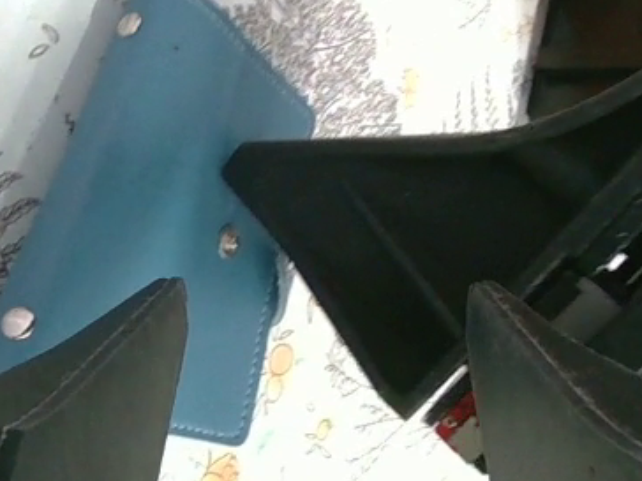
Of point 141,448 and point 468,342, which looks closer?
point 141,448

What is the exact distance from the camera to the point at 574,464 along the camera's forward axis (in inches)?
3.53

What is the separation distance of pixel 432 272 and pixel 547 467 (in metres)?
0.070

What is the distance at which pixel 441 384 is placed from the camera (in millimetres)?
162

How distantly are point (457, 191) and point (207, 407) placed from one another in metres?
0.092

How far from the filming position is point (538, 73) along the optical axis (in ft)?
1.426

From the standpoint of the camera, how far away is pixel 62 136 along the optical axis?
17.6cm

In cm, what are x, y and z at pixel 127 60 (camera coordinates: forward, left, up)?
(17.6, 4.5, 4.2)

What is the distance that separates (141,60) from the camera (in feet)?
0.579

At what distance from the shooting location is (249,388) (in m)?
0.219

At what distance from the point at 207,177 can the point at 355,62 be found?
0.106 m

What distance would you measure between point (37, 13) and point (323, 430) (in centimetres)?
18.0

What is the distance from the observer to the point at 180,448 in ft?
0.725

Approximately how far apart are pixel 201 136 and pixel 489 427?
0.330ft

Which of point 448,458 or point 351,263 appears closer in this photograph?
point 351,263

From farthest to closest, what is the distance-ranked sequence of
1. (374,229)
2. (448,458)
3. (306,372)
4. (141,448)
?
(448,458), (306,372), (374,229), (141,448)

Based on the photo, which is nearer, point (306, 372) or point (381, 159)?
point (381, 159)

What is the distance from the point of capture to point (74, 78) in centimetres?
17.7

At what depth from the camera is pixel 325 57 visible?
26.0 cm

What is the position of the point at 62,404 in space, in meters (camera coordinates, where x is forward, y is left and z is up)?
(0.088, 0.029, -0.019)

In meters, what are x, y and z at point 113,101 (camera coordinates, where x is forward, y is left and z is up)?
(0.173, 0.047, 0.032)

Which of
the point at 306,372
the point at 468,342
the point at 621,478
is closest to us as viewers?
the point at 621,478

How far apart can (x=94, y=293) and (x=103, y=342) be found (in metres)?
0.062
